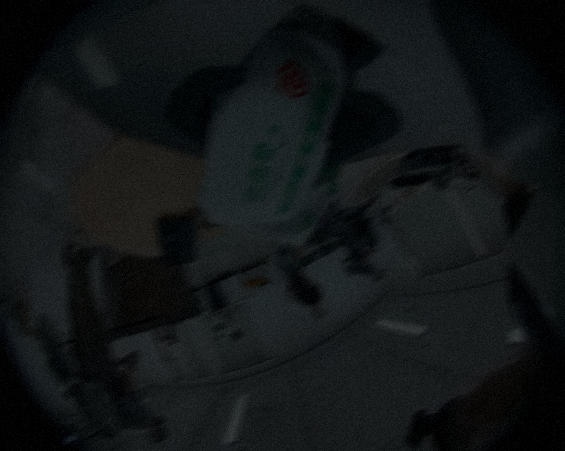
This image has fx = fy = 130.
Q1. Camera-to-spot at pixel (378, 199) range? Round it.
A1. 3.0 meters from the camera.

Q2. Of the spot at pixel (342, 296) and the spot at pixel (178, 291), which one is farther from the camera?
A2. The spot at pixel (342, 296), by depth.

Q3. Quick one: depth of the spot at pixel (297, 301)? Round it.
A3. Around 3.2 meters.

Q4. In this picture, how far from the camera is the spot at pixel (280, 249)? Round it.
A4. That's 2.7 meters.

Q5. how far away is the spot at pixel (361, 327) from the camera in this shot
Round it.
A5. It's about 2.8 meters away.

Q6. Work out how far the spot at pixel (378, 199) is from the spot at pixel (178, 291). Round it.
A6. I get 4.1 meters.

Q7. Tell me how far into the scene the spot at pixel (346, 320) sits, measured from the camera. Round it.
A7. I'd estimate 3.0 meters.

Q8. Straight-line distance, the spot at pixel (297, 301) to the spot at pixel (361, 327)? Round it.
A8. That's roughly 1.9 meters.

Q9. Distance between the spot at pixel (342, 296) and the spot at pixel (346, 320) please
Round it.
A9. Roughly 0.7 meters in a straight line.

